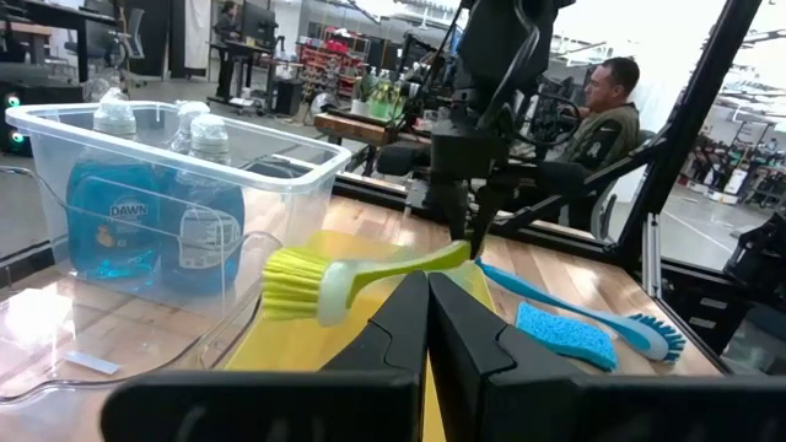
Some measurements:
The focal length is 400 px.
If the bottle at (205,220) is dragged toward the blue sponge, which side of the bottle at (205,220) leads, right or left?
right
To put the blue sponge on the opposite side of the bottle at (205,220) in the camera's view, should it be moved right or left?
left
